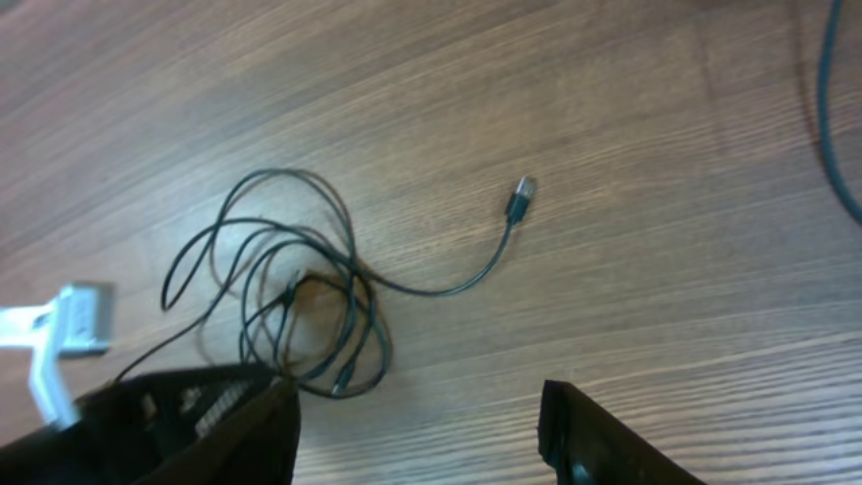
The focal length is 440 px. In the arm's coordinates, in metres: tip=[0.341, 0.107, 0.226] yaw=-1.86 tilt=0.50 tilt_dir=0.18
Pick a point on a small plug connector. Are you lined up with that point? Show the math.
Small plug connector: at (519, 201)
Going straight down, the gripper lands at: (505, 293)
Offset right in the picture ~ 0.010 m
Offset up in the picture ~ 0.068 m
Picture right, in the arm's axes = (cos(yaw), sin(yaw)) = (cos(-1.86), sin(-1.86)) = (-0.285, -0.958)
Picture up, in the arm's axes = (-sin(yaw), cos(yaw)) = (0.958, -0.285)
Move = offset right * picture right + offset up * picture up = 0.010 * (-0.285, -0.958) + 0.068 * (0.958, -0.285) = (0.062, -0.029) m
Goal = tip + move = (0.341, 0.107) + (0.062, -0.029) = (0.403, 0.078) m
Distance to move = sqrt(0.062**2 + (-0.029)**2) = 0.068 m
Lined up (within 0.02 m)? 0.068 >= 0.02, so no
